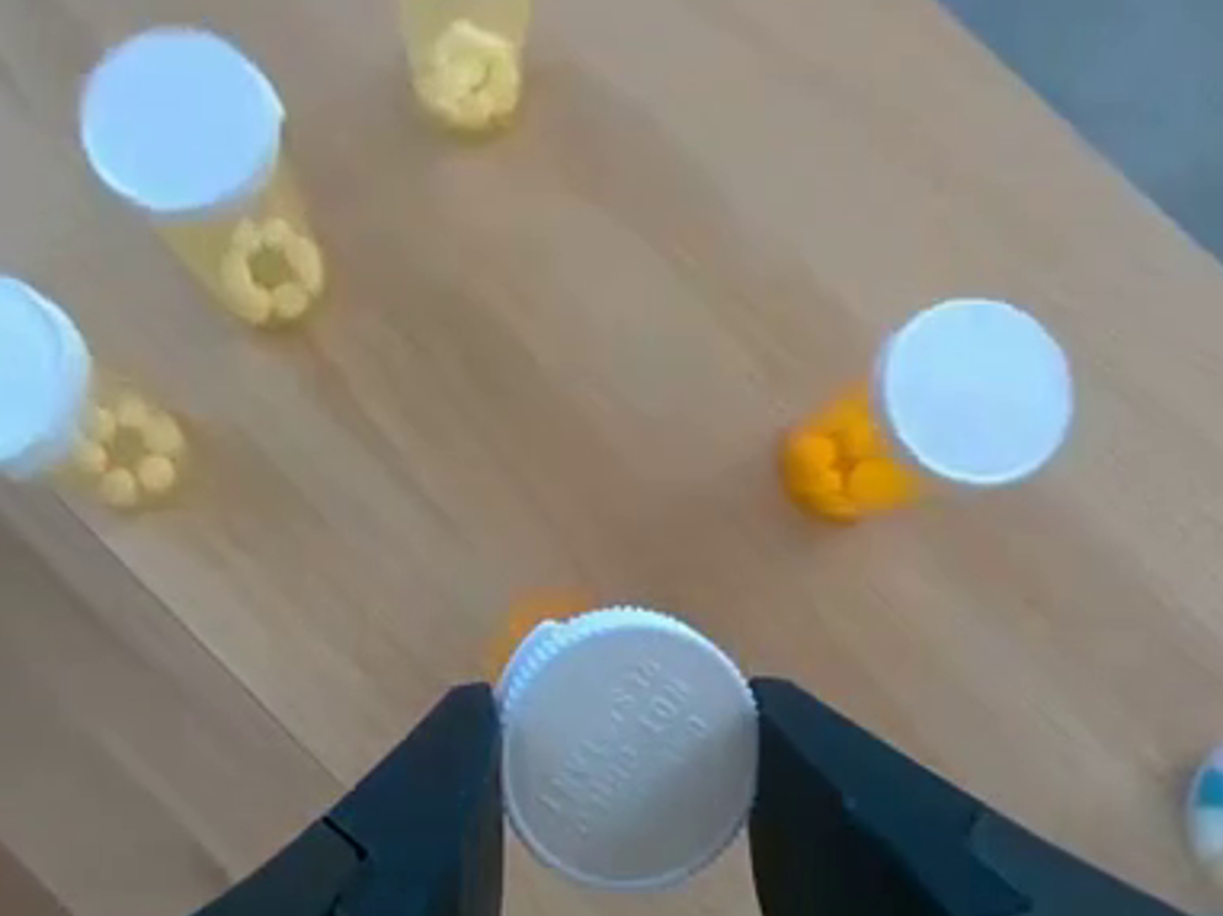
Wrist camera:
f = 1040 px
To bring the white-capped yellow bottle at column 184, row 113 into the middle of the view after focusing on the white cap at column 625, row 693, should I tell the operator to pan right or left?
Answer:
left
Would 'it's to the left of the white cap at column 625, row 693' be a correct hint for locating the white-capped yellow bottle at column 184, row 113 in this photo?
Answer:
yes
